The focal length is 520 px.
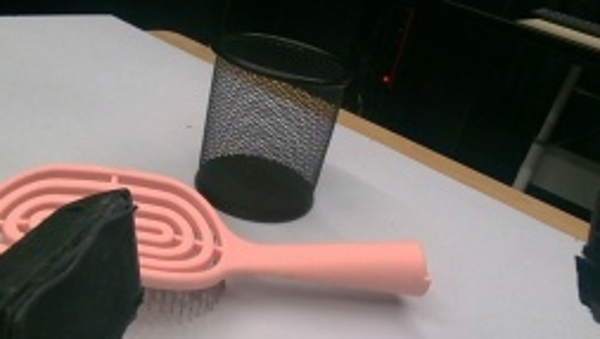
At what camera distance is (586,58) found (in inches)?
39.95

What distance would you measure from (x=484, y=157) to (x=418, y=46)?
487 millimetres

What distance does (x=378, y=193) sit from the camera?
403 mm

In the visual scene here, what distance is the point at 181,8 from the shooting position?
4.764 feet

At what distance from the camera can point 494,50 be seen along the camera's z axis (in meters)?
1.67

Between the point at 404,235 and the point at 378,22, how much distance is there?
1748 mm

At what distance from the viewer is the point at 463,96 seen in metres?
1.77

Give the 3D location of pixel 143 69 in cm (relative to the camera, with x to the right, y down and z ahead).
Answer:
(-15.7, -10.0, 52.6)

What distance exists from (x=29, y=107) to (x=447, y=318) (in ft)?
1.09

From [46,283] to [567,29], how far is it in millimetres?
1503

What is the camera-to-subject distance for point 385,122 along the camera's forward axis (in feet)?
6.81

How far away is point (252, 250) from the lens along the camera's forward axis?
10.01 inches

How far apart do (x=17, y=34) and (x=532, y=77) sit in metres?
1.48

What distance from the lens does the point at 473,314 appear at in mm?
291

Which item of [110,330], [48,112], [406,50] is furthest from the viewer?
[406,50]

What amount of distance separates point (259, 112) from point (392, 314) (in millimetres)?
134

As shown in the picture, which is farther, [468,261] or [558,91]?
[558,91]

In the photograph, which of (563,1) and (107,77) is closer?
(107,77)

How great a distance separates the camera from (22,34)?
535 mm

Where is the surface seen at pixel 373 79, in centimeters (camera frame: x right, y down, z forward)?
(29.9, -36.4, 208.4)

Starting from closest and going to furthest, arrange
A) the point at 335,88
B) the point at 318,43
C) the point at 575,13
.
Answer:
the point at 335,88
the point at 575,13
the point at 318,43

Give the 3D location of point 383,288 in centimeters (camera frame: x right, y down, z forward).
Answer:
(4.3, 6.1, 26.4)

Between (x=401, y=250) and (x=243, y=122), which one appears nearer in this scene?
(x=401, y=250)
